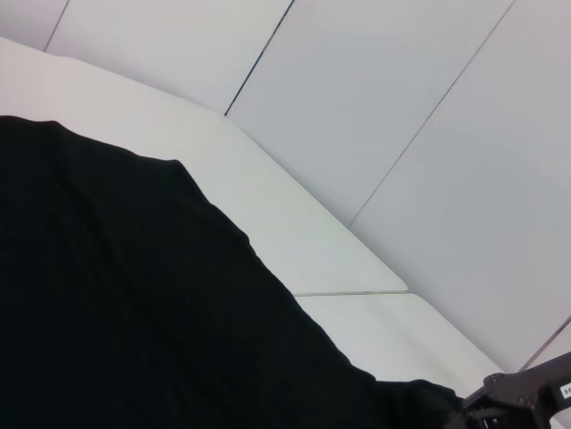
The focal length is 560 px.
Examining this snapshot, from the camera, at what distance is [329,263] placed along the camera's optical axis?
851 mm

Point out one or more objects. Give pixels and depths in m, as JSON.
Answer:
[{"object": "shirt", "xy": [133, 301], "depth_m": 0.477}]

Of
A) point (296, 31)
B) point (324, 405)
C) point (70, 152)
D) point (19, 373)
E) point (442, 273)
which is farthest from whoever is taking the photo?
point (296, 31)

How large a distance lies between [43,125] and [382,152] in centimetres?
60.9

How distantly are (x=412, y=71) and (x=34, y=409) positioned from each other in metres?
0.870

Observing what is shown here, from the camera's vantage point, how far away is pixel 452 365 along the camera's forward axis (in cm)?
79.7

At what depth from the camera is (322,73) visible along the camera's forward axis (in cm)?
113.0

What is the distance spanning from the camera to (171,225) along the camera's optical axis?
63.2cm

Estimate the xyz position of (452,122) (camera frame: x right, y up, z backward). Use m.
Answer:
(0.287, 0.158, -0.981)

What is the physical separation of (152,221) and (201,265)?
0.075 metres

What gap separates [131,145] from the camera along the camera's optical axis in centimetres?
78.1

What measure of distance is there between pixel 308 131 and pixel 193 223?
0.532 metres

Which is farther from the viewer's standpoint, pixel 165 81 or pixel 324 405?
pixel 165 81

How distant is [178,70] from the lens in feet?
3.694

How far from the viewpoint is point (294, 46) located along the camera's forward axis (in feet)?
3.833

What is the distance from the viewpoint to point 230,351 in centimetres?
49.8

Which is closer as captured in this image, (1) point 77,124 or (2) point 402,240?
(1) point 77,124

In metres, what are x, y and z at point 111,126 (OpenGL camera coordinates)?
(-0.243, 0.123, -0.795)
